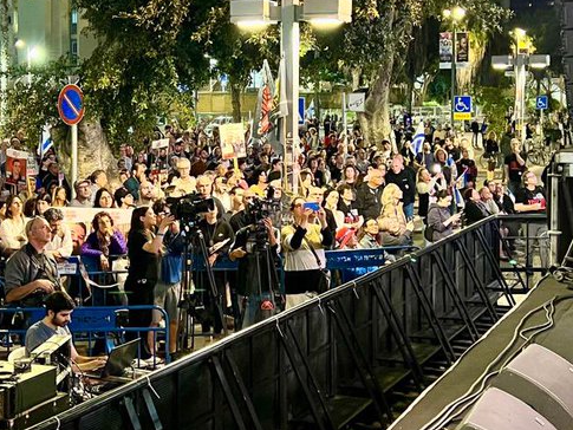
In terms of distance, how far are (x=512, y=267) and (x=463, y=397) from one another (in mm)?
7409

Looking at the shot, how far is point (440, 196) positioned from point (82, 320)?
322 inches

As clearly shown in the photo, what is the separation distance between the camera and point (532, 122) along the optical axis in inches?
1827

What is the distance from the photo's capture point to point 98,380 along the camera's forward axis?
285 inches

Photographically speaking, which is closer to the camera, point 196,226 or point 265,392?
point 265,392

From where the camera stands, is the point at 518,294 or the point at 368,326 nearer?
the point at 368,326

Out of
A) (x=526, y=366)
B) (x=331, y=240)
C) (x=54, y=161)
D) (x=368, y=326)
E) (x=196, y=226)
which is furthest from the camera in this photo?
(x=54, y=161)

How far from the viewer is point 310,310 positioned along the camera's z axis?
7.66m

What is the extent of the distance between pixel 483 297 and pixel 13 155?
8650mm

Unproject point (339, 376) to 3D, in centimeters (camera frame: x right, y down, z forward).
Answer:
(45, 138, 848)

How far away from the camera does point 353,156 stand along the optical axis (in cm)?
2451

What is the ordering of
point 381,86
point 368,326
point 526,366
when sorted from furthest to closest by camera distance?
1. point 381,86
2. point 368,326
3. point 526,366

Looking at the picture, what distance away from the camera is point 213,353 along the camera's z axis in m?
6.22

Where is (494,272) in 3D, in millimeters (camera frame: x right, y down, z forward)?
(2735, 740, 13049)

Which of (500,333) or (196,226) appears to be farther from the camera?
(196,226)

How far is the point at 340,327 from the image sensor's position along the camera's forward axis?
27.5 ft

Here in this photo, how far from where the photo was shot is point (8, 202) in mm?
13302

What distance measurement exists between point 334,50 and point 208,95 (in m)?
38.0

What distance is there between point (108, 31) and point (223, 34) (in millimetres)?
2401

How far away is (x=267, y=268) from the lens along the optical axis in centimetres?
1045

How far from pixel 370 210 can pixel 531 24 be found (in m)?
36.2

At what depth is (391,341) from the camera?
31.8ft

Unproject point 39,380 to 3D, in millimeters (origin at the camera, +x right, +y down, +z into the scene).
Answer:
(-1465, 980, 5716)
